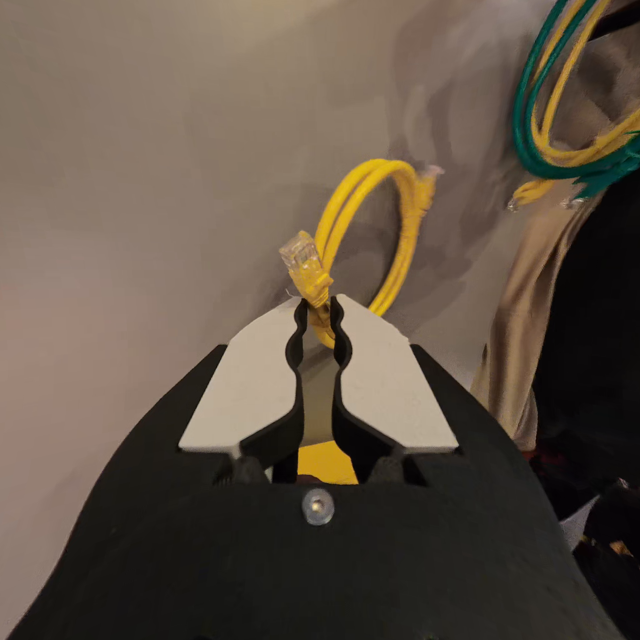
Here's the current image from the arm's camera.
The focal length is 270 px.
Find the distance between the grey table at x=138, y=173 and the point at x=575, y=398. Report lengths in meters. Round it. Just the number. 0.49
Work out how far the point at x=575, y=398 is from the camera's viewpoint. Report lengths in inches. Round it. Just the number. 13
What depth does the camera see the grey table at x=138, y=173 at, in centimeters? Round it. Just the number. 14
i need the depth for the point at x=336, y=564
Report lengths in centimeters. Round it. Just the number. 4
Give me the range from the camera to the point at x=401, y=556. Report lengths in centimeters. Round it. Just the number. 4
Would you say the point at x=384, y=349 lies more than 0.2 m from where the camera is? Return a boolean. false
